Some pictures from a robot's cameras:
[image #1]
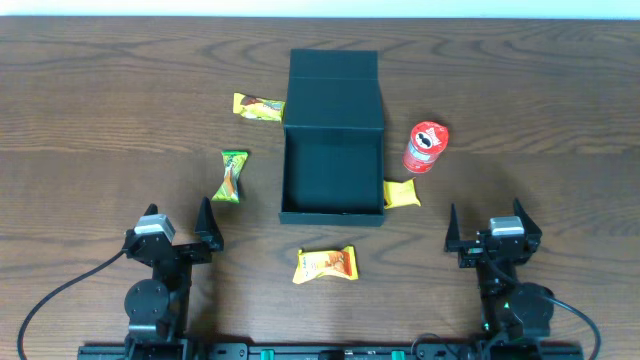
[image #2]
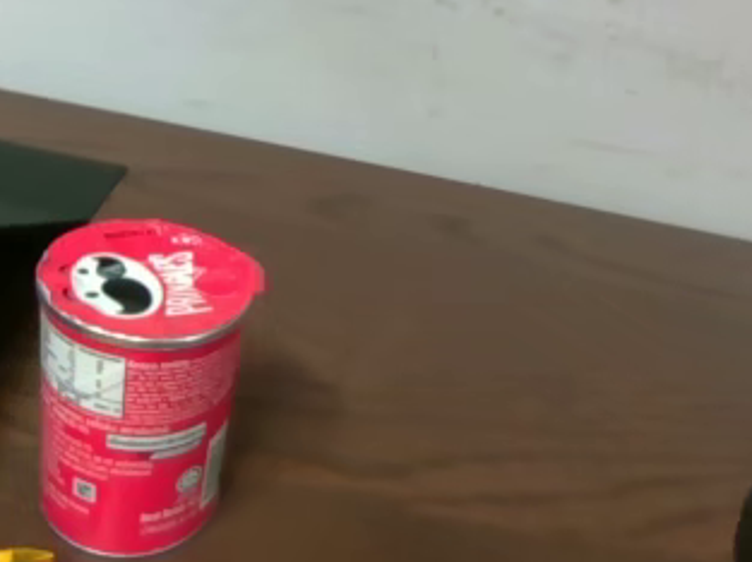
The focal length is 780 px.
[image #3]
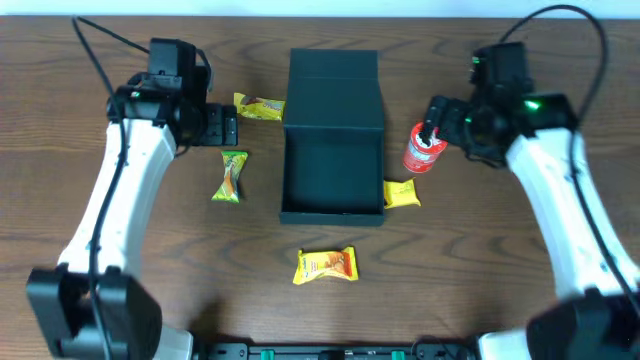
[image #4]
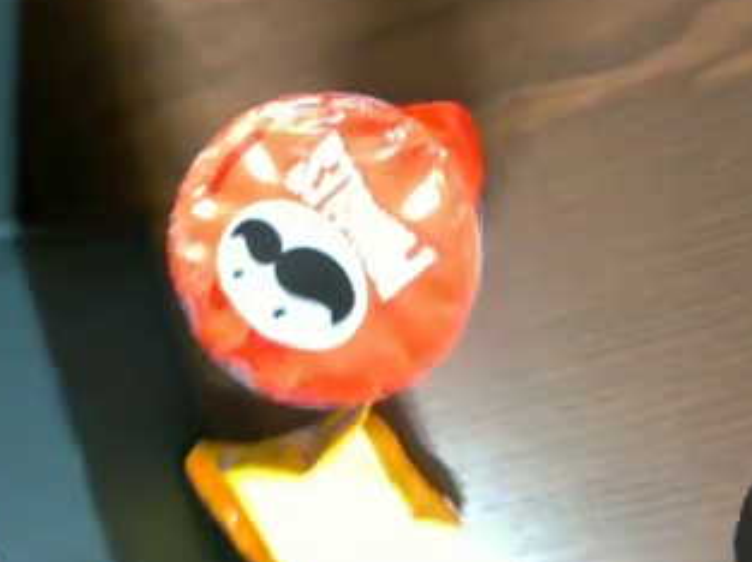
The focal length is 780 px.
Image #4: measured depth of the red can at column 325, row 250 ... 17.9 cm.
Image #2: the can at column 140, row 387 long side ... 11.9 cm.
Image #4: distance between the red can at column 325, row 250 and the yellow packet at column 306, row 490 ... 11.7 cm.
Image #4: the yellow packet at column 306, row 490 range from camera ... 26.4 cm.
